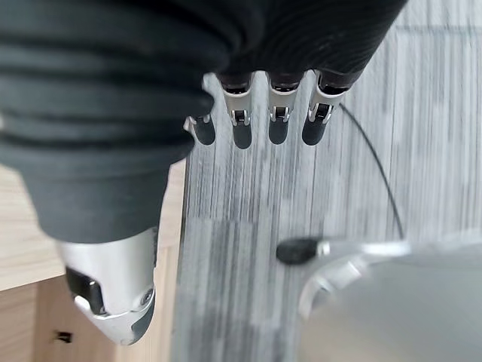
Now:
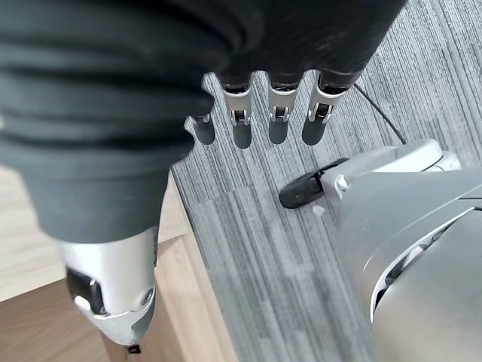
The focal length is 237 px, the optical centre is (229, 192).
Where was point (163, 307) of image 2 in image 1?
hidden
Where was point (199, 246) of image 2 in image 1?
[179, 258]
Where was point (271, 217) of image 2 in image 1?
[261, 262]
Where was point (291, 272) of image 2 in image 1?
[257, 322]
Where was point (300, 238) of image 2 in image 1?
[279, 294]
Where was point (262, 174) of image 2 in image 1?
[270, 218]
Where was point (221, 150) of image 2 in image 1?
[242, 179]
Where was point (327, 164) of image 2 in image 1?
[332, 237]
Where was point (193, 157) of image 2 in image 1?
[213, 173]
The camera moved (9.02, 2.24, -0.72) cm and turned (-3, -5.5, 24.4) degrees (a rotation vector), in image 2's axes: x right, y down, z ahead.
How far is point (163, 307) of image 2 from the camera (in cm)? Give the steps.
Match in image 1: hidden, so can't triangulate
Depth by eye ~ 63.6 cm
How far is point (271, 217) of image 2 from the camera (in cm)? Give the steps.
Match in image 1: (261, 262)
Lens distortion: small
Without the rotation = (261, 262) rotated by (3, 5.5, -24.4) degrees = (307, 226)
Shift in x = 307 - 271 = 36 px
Pixels from centre = 307 - 229 = 78 px
Depth = (focal length * move right - pixels from centre * move ahead) / shift = (237 * 9.02 - 78 * (-0.72)) / 36 = (2137.74 - (-56.16)) / 36 = 2193.9 / 36 = 60.9 cm
